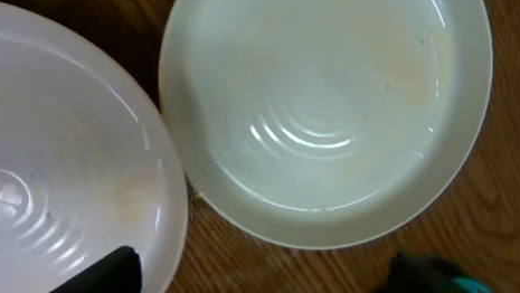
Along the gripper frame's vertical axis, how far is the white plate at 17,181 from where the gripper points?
down by 2.8cm

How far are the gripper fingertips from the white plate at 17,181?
15.1cm

